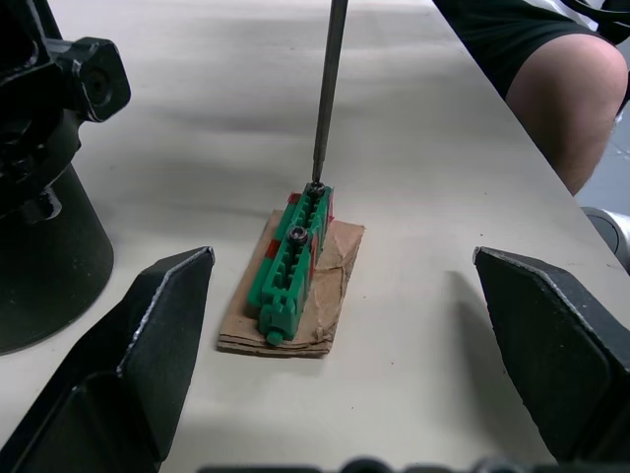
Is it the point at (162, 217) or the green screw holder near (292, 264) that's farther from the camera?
Looks like the point at (162, 217).

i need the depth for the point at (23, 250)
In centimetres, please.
Estimated at 7.9 cm.

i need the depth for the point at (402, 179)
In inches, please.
Approximately 5.7 in.

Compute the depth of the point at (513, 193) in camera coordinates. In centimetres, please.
14.0 cm or so.

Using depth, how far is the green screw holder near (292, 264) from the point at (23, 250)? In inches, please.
Straight line: 2.3 in.

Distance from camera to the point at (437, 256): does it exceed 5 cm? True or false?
True.

